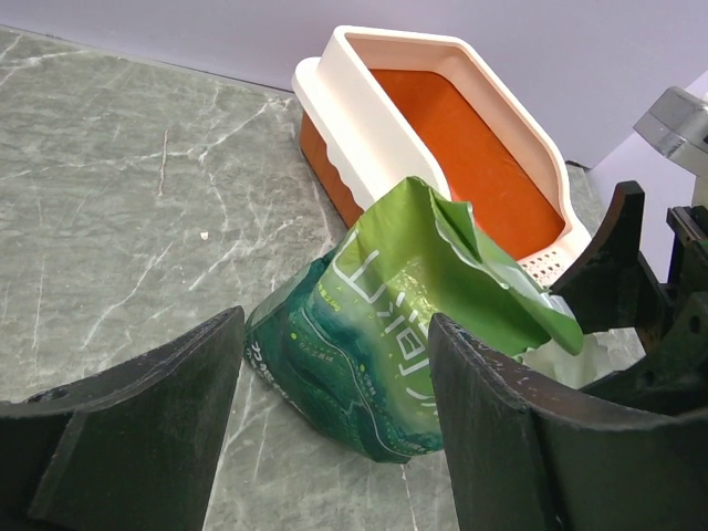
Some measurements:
**how much distance between gripper fingers and the crinkly green plastic bag at pixel (337, 340)
a. 7.9 cm b. 28.6 cm c. 15.0 cm**
c. 15.0 cm

